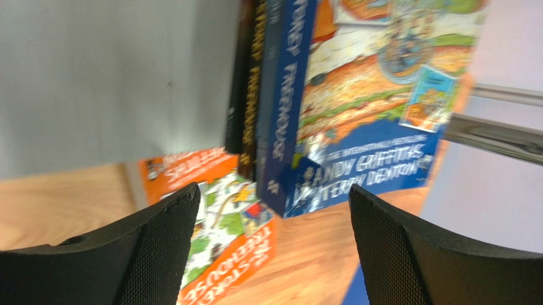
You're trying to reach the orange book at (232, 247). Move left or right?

Left

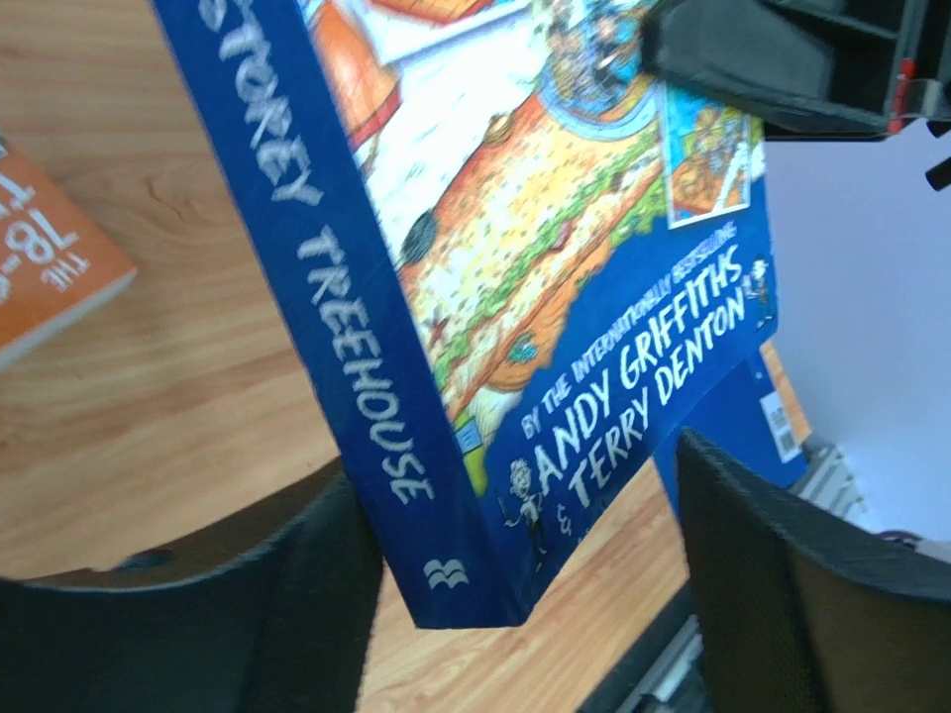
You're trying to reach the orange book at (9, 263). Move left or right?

Left

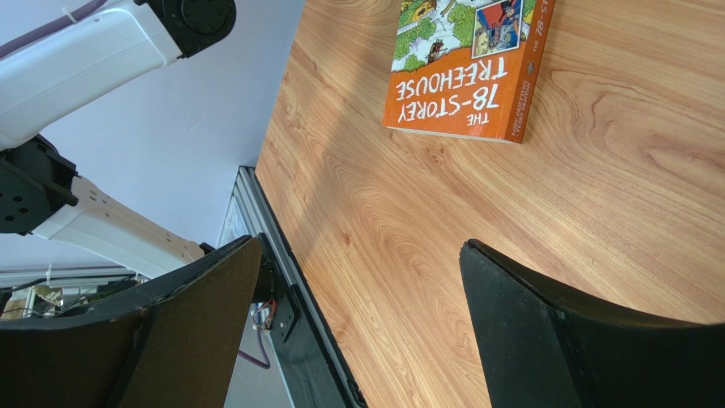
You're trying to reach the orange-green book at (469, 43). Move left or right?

Right

